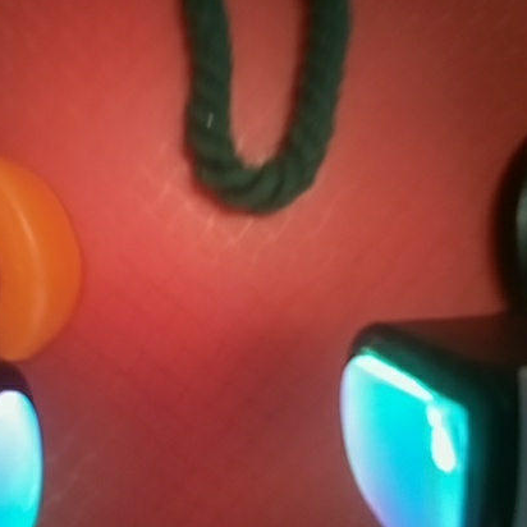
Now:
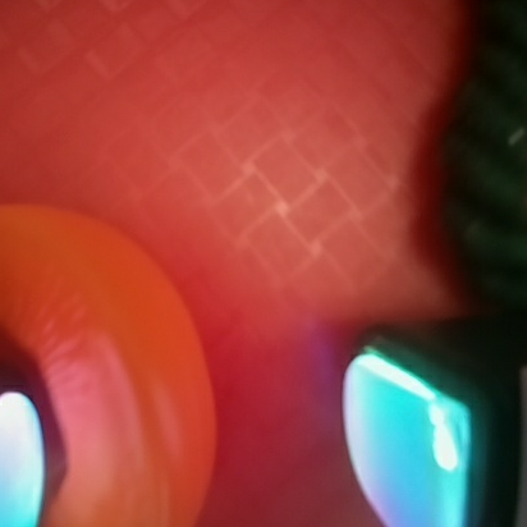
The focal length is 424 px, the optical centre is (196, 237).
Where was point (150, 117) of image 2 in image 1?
[20, 94]
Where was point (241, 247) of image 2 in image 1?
[82, 156]
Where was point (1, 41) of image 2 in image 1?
out of view
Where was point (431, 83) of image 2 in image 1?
[175, 47]
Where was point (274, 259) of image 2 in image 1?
[101, 159]
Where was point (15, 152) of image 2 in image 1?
out of view
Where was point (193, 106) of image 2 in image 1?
[43, 84]
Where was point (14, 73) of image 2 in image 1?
out of view
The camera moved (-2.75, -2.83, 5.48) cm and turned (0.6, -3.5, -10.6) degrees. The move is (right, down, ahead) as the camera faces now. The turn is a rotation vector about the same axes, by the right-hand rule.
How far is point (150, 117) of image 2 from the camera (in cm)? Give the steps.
In image 1: (20, 94)
Lens distortion: small
Without the rotation = (20, 94) rotated by (-0.6, 3.5, 10.6) degrees = (78, 75)
Parallax in x = 78 - 150 = -72 px
Pixels from centre = 78 - 196 = -118 px
Depth = (focal length * move right - pixels from centre * move ahead) / parallax = (424 * (-2.75) - (-118) * 5.48) / (-72) = (-1166 - (-646.64)) / (-72) = -519.36 / (-72) = 7.2 cm
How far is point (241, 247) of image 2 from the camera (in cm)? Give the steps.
In image 1: (82, 156)
Lens distortion: small
Without the rotation = (82, 156) rotated by (-0.6, 3.5, 10.6) degrees = (125, 145)
Parallax in x = 125 - 241 = -116 px
Pixels from centre = 125 - 196 = -71 px
Depth = (focal length * move right - pixels from centre * move ahead) / parallax = (424 * (-2.75) - (-71) * 5.48) / (-116) = (-1166 - (-389.08)) / (-116) = -776.92 / (-116) = 6.7 cm
